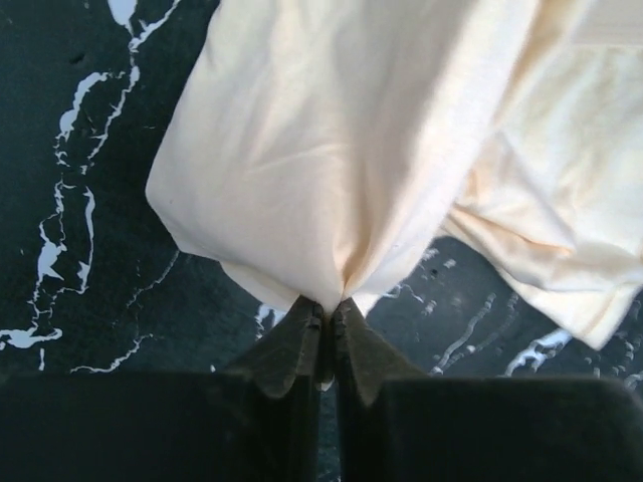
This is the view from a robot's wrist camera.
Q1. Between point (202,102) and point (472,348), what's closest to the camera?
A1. point (202,102)

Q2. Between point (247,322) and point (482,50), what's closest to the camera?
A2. point (482,50)

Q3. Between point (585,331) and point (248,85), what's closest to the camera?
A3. point (248,85)

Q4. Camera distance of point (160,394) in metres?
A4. 0.033 m

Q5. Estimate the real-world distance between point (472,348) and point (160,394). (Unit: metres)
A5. 0.207 m

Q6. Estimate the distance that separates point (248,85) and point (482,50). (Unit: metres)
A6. 0.075 m

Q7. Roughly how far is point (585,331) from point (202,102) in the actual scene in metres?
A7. 0.209 m

